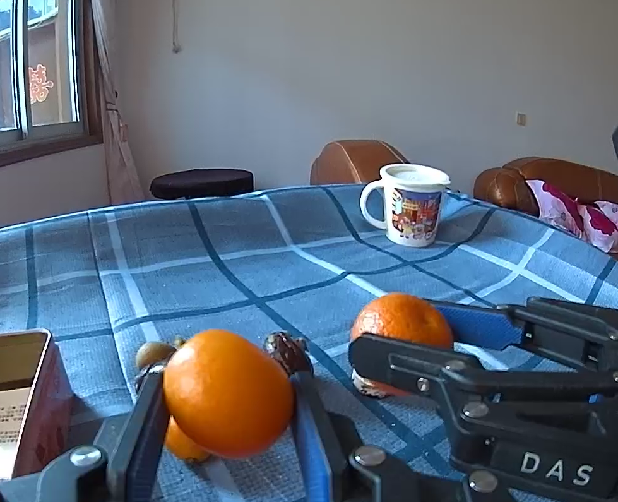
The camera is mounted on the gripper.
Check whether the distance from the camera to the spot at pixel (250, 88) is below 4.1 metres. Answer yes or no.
yes
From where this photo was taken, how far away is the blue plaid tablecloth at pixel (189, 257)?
approximately 0.417 metres
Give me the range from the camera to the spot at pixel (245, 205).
approximately 0.501 metres
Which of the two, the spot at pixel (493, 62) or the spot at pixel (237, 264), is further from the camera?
the spot at pixel (493, 62)
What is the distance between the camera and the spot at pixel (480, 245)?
approximately 0.493 metres
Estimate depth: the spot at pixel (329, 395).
approximately 0.231 metres
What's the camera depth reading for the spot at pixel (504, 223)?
approximately 0.503 metres
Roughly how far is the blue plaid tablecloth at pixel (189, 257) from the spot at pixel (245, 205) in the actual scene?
approximately 0.118 metres
